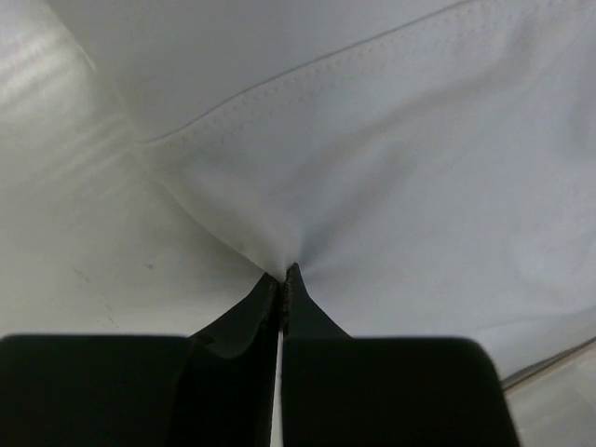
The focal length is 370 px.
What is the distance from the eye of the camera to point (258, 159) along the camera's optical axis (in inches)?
4.58

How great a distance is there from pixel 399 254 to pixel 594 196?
107mm

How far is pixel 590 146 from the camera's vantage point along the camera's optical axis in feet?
0.518

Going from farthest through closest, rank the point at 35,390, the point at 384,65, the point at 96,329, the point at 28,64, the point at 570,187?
the point at 570,187, the point at 96,329, the point at 384,65, the point at 28,64, the point at 35,390

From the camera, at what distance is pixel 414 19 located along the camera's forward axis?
4.11 inches

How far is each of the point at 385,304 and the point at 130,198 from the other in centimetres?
12.8

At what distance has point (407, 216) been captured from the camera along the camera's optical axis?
0.151m

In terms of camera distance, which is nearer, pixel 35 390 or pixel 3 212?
pixel 35 390

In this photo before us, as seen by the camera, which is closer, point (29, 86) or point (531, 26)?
point (29, 86)

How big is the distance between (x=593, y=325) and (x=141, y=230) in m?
0.335

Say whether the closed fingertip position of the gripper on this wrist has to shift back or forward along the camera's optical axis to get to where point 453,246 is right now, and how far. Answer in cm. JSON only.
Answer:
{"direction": "forward", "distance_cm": 2.3}

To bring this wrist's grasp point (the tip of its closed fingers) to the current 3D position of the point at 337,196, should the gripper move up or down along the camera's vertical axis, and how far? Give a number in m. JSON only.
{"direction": "up", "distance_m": 0.028}

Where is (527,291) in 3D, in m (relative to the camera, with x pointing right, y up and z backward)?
(0.138, -0.039, -0.218)

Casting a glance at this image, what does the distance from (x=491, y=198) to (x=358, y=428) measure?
0.510 feet

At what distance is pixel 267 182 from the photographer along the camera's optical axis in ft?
0.402

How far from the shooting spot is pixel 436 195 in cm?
14.8

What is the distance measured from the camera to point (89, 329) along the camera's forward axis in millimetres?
142

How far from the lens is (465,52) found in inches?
4.52

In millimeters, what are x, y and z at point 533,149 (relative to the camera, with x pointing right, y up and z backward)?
(97, 32, -149)

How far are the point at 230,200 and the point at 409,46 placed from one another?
0.240ft

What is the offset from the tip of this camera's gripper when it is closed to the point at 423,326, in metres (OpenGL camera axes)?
(0.078, -0.040, -0.059)

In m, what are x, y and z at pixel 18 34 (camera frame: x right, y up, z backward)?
(-0.064, 0.044, -0.082)

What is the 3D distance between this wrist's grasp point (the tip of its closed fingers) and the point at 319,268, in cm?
1.6

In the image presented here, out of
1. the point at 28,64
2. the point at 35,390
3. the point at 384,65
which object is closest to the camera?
the point at 35,390

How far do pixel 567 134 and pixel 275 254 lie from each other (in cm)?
13.0

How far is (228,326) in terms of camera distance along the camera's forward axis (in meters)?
0.083
